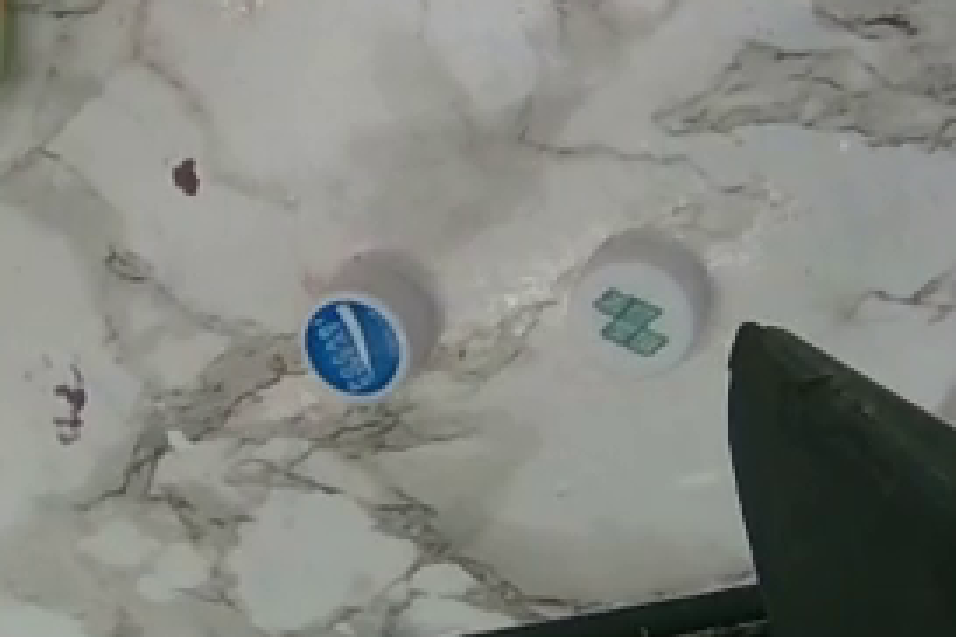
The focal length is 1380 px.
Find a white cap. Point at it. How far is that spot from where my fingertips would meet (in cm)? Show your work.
Where the fingertips would meet: pixel (321, 368), depth ≈ 14.9 cm
White cap: pixel (639, 299), depth ≈ 30.8 cm
Ahead = object depth - fingertip depth = 30.8 - 14.9 = 15.9 cm
Right of the fingertips ≈ 6.5 cm
Down from the fingertips ≈ 0.5 cm
Straight-line distance = √(ahead² + right² + down²) = √(15.9² + 6.5² + 0.5²) = 17.2 cm
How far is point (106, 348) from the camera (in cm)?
37.9
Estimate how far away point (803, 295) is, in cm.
30.6
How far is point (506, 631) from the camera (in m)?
0.36
